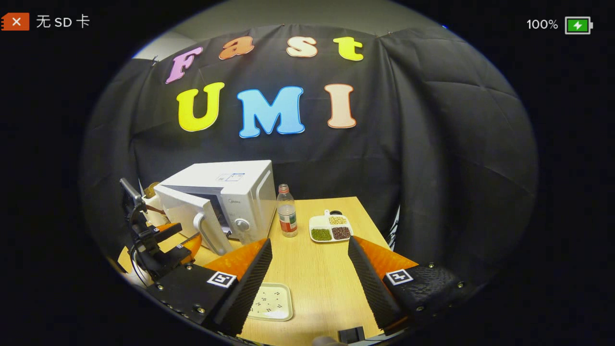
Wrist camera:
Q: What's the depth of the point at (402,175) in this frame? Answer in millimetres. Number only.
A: 680
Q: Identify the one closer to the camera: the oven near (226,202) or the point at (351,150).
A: oven near (226,202)
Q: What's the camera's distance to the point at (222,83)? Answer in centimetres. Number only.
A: 58.7
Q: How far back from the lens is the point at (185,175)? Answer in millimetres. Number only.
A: 461
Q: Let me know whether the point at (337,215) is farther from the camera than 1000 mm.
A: No.
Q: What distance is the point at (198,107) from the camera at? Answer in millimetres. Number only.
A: 607
